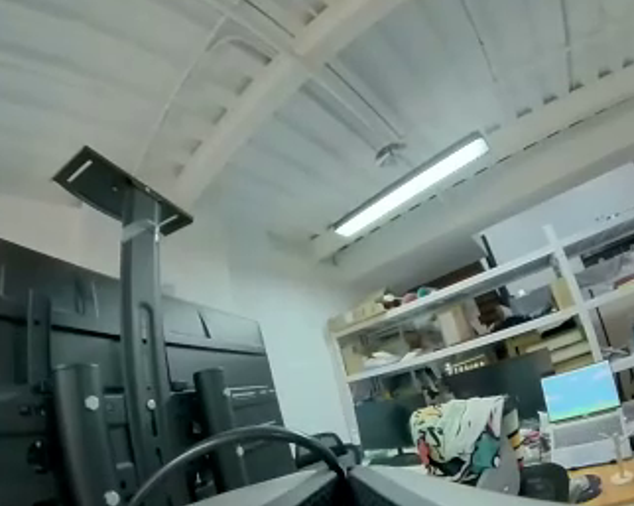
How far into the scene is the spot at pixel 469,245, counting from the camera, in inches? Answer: Around 130.3 inches.
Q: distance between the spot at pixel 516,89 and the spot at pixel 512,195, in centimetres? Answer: Around 107.5 centimetres.
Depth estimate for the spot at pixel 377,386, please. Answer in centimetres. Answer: Around 271.5 centimetres.
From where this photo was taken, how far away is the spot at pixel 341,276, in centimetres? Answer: Around 366.1 centimetres.
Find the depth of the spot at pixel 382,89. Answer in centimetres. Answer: Around 176.2 centimetres.
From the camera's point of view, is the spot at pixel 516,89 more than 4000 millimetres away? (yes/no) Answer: No.
